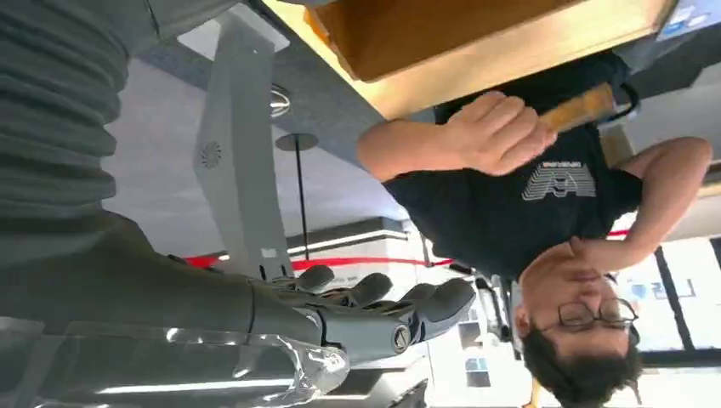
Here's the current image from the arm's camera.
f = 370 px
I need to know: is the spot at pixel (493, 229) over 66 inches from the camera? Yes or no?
no
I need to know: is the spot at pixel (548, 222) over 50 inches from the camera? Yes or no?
no
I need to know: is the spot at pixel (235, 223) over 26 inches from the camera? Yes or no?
yes
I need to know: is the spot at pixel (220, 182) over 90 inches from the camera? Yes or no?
no
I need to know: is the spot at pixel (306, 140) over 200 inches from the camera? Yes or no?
no
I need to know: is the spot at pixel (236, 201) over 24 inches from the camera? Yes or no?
yes
